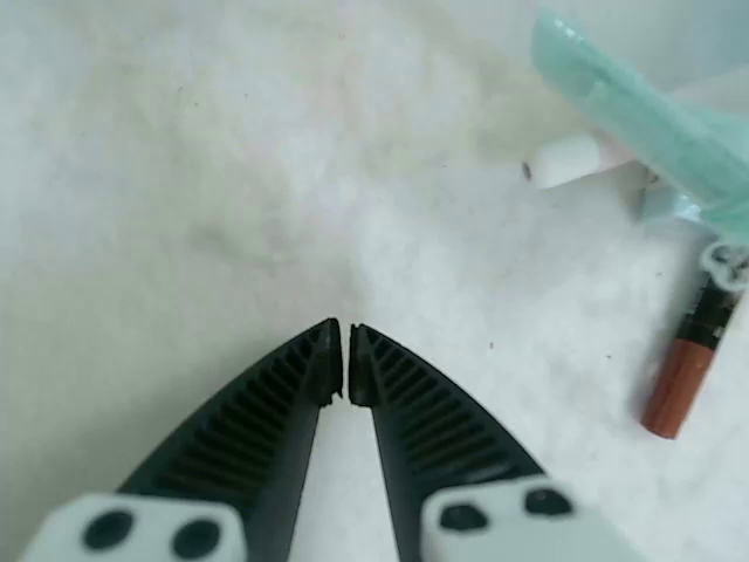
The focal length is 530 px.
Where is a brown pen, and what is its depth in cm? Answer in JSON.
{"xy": [706, 322], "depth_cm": 15.9}
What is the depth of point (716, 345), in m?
0.158
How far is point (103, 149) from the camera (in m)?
0.161
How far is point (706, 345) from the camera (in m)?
0.158
